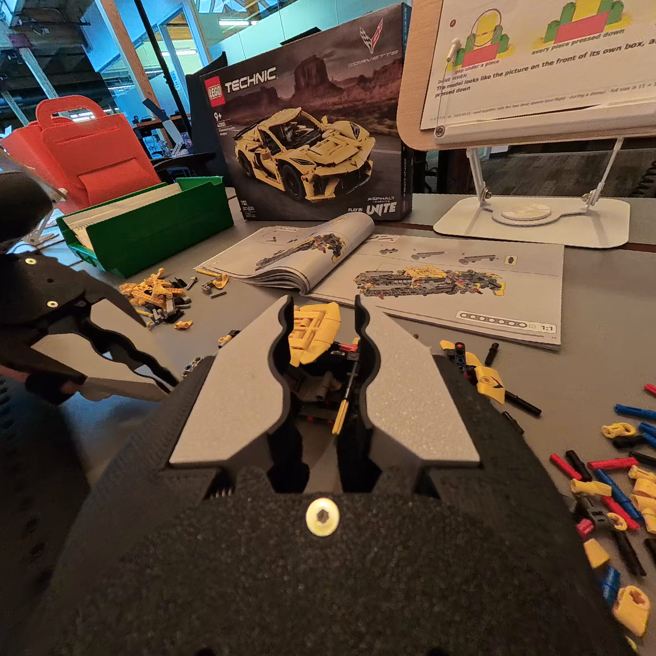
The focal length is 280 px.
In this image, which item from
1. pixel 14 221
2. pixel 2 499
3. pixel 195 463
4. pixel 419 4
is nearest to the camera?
pixel 195 463

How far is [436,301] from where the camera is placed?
0.984 feet

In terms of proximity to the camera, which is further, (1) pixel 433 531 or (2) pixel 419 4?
(2) pixel 419 4

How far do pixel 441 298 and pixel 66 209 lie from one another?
1.362 metres

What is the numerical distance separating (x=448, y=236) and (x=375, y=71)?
0.819ft

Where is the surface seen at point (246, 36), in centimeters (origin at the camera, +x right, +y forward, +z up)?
(-123.8, 416.5, 441.8)

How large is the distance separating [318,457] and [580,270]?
0.335 m

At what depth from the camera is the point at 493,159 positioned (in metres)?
3.071

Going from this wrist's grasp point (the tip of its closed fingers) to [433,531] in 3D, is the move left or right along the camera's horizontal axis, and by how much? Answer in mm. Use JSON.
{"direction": "right", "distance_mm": 19}

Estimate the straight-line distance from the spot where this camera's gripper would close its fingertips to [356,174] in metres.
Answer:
0.412

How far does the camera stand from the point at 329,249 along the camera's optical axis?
381mm

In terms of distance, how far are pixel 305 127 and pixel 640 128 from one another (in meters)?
0.422

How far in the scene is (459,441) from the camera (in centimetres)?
6.7

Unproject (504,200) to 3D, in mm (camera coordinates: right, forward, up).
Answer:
(300, 467, 216)

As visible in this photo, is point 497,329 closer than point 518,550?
No

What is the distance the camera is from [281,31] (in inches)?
150.65

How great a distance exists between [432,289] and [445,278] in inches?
0.99

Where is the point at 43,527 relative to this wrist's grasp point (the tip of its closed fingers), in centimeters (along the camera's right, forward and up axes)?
(-17.6, 1.9, -13.9)

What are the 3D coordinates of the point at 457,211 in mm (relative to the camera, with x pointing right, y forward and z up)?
(224, 475, 201)

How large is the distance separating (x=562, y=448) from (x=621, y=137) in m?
0.306

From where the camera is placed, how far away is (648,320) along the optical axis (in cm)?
23.2

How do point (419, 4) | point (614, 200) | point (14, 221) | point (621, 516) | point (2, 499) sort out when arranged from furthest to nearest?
point (614, 200) → point (419, 4) → point (2, 499) → point (14, 221) → point (621, 516)

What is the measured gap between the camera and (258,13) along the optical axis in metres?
4.359

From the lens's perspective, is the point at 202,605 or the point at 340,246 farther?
the point at 340,246

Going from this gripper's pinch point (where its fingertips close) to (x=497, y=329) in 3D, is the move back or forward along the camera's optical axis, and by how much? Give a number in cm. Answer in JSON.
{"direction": "forward", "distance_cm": 10.0}

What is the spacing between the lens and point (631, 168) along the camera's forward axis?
7.175 feet

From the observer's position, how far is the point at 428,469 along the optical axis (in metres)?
0.062
